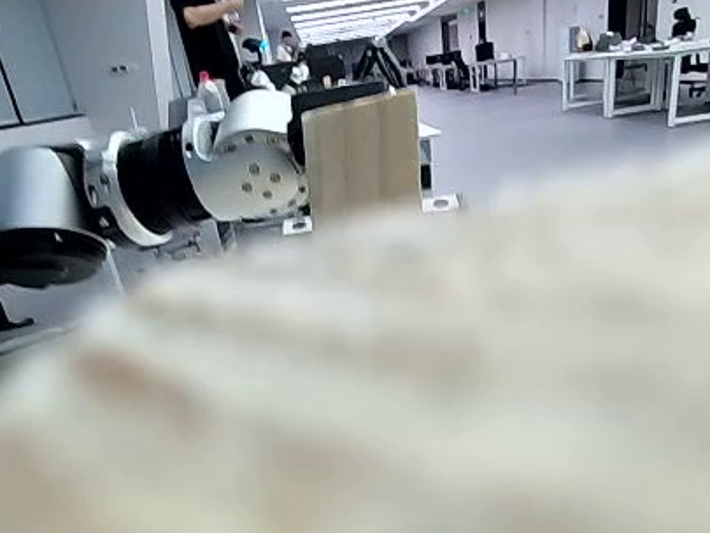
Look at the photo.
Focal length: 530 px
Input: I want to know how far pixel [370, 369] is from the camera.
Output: 7.8 cm.
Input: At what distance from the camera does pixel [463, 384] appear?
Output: 7.3 cm.
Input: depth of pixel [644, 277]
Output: 9.5 cm.
